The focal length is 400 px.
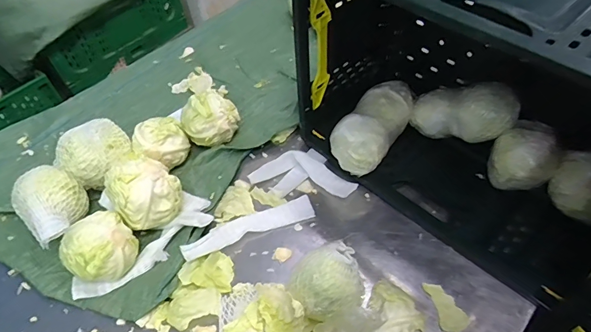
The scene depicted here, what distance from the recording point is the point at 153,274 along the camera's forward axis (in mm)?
680

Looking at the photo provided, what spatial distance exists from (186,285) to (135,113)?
0.487 metres

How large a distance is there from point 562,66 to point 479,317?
0.415 meters

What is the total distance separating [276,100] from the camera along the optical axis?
91.7 centimetres

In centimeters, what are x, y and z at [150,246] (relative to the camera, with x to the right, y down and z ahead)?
(-26.0, 14.5, 70.9)

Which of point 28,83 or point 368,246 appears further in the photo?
point 28,83

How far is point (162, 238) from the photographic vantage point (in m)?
0.709

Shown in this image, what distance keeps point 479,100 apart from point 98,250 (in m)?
0.703

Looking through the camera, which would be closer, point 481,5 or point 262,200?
point 481,5

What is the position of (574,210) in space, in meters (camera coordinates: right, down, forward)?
(0.495, 0.079, 0.686)

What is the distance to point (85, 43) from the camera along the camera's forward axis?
1451 mm

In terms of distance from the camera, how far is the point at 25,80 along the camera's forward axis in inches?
55.68

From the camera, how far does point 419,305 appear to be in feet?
2.105

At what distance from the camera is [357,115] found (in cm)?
76.4

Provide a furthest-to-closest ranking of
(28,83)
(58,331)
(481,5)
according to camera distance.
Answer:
(28,83)
(58,331)
(481,5)

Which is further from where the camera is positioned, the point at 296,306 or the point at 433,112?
the point at 433,112

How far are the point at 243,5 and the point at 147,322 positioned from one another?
0.914 meters

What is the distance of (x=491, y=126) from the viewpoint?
2.359ft

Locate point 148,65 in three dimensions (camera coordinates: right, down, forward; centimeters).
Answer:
(-38.8, -26.4, 108.5)

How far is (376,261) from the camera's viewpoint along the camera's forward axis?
2.304 feet

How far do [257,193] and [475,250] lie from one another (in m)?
0.423

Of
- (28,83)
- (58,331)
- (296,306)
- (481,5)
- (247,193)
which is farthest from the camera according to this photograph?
(28,83)

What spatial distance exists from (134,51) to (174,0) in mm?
264
